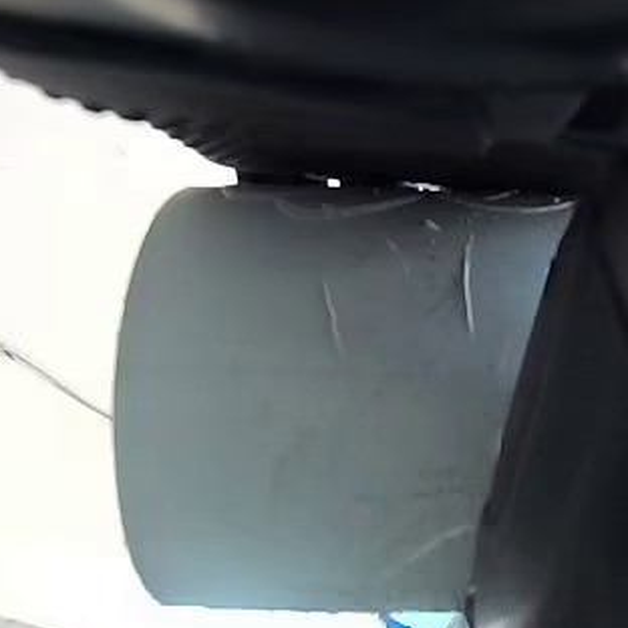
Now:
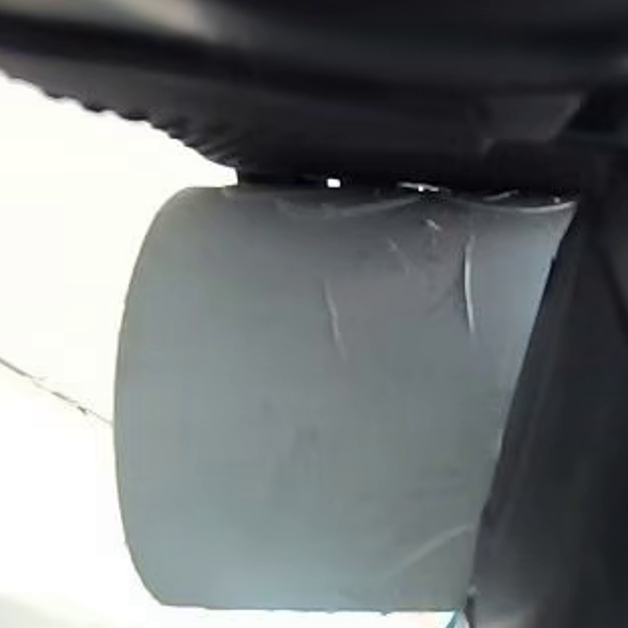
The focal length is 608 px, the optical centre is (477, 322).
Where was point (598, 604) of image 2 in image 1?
on the gripper
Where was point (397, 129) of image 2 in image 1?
on the gripper
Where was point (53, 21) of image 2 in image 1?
on the gripper
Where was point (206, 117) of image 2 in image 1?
on the gripper
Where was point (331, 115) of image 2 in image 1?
on the gripper
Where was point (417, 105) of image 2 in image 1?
on the gripper
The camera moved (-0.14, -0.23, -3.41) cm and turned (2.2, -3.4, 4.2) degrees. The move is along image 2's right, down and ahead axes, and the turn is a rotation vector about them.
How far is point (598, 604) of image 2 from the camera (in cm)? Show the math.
Same point in image 1: it moves with the camera, so can't triangulate
Depth by eye ≈ 6.3 cm
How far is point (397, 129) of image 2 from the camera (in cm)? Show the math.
Same point in image 1: it moves with the camera, so can't triangulate
Depth by eye ≈ 6.0 cm
